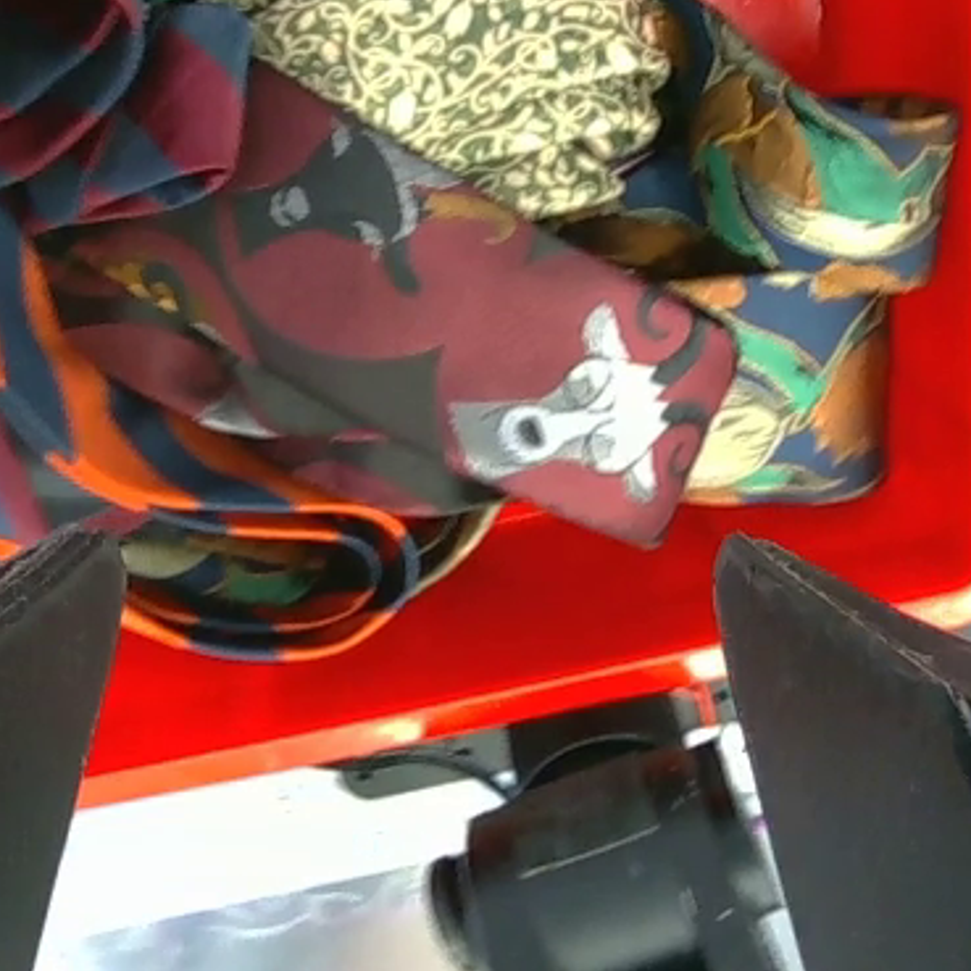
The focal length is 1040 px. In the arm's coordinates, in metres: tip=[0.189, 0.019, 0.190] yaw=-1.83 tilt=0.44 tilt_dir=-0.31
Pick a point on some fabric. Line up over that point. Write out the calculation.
Fabric: pixel (480, 30)
Spot straight below the gripper: (409, 335)
Offset right in the picture ≈ 0.015 m
Offset up in the picture ≈ 0.063 m
Picture right, in the arm's axes = (cos(yaw), sin(yaw)) = (cos(-1.83), sin(-1.83)) = (-0.256, -0.967)
Picture up, in the arm's axes = (-sin(yaw), cos(yaw)) = (0.967, -0.256)
Move = offset right × picture right + offset up × picture up = 0.015 × (-0.256, -0.967) + 0.063 × (0.967, -0.256) = (0.057, -0.031) m
Goal = tip + move = (0.189, 0.019) + (0.057, -0.031) = (0.246, -0.012) m
Distance to move = √(0.057² + (-0.031)²) = 0.065 m
Lined up before the move (within 0.02 m)? 0.065 ≥ 0.02, so no
